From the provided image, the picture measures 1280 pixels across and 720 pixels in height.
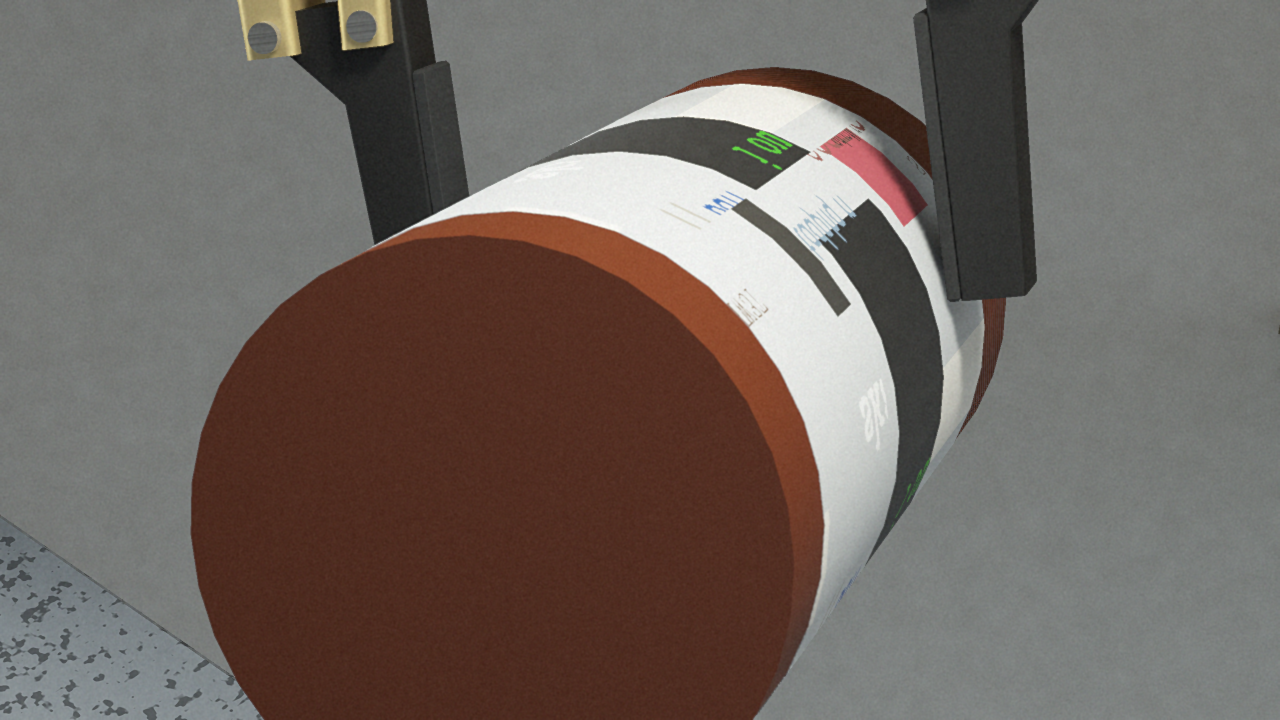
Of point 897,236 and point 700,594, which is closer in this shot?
point 700,594

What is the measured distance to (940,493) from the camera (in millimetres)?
2075

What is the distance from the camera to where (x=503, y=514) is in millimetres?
335

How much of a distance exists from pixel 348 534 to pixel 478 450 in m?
0.019

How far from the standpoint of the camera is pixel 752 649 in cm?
33.1

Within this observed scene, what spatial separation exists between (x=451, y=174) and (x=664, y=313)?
117 millimetres

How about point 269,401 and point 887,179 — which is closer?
point 269,401

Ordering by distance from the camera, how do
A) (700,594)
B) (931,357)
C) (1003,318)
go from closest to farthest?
(700,594) < (931,357) < (1003,318)

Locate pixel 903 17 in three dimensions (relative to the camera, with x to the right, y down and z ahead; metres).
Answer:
(0.216, -0.280, 2.510)

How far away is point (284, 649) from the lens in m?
0.346

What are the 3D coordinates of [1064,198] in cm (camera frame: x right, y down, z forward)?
(32.2, -12.2, 232.6)

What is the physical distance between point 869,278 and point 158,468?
174.3 cm

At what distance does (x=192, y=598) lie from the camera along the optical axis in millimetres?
1995

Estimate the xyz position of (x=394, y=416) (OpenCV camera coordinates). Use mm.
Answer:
(-27, 6, 336)

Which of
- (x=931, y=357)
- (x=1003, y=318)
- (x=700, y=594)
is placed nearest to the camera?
(x=700, y=594)

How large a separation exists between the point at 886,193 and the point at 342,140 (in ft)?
6.510

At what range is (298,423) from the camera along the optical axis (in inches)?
13.36

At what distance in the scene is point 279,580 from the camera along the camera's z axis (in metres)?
0.344

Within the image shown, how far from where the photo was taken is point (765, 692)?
33.1 centimetres

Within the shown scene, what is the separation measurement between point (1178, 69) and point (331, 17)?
6.850 feet

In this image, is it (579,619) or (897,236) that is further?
(897,236)

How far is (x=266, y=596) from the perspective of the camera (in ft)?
1.132

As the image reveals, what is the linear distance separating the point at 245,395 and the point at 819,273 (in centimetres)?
7.3
